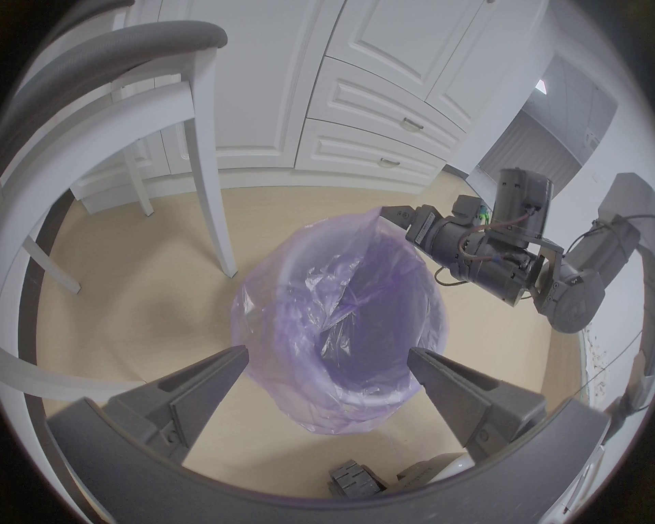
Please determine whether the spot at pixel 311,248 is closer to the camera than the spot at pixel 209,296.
yes
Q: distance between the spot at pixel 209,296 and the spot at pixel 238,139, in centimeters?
43.0
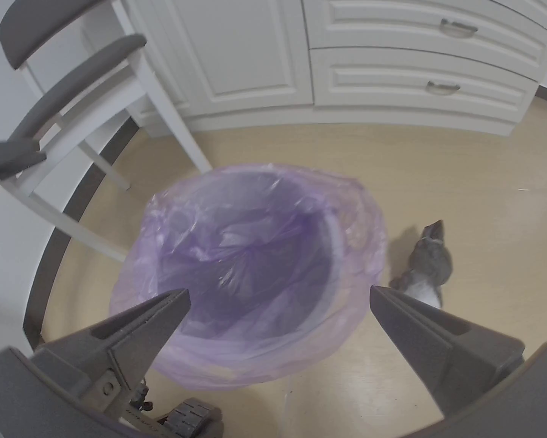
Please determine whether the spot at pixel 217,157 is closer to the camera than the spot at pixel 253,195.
no
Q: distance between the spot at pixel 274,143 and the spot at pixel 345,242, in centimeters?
52.2
